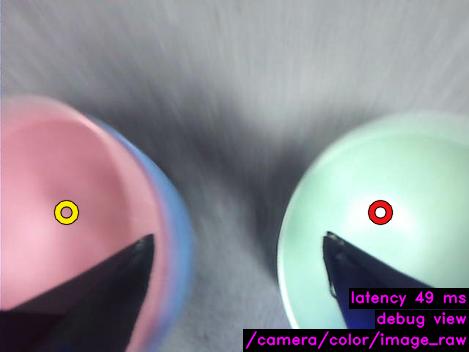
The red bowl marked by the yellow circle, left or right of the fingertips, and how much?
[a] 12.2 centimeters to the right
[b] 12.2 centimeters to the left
[b]
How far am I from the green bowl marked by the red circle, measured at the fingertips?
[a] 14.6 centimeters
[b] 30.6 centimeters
[a]
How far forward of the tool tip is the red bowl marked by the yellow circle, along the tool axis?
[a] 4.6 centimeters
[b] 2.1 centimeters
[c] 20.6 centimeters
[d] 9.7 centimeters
[d]
